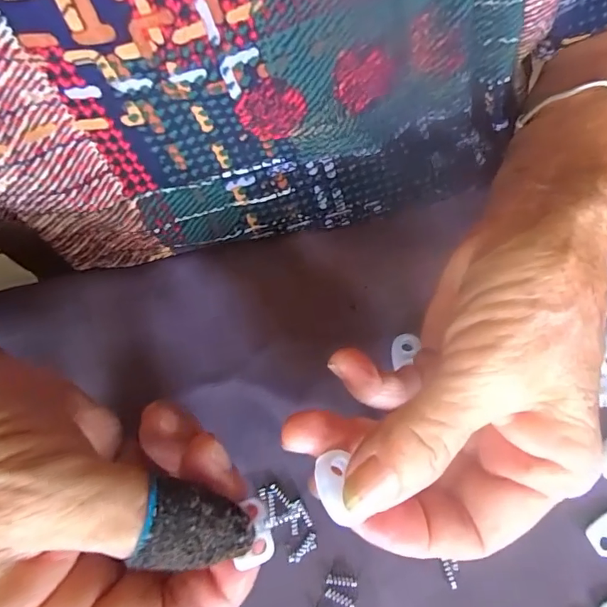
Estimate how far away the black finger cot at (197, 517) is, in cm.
13.4
